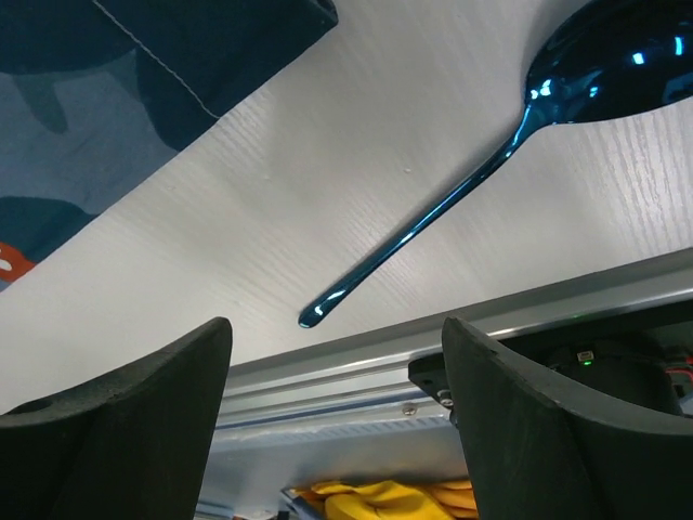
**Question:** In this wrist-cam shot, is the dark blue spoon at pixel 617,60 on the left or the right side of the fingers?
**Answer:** Right

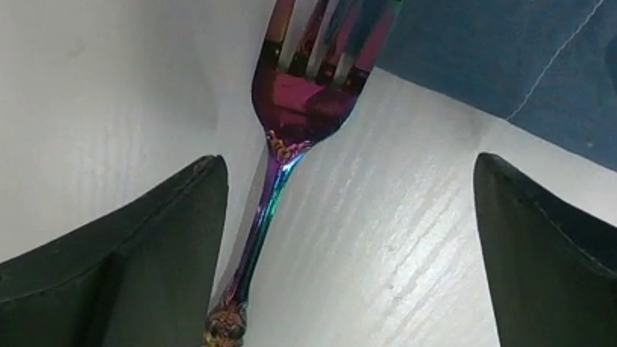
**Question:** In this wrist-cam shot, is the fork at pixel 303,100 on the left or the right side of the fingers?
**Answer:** Left

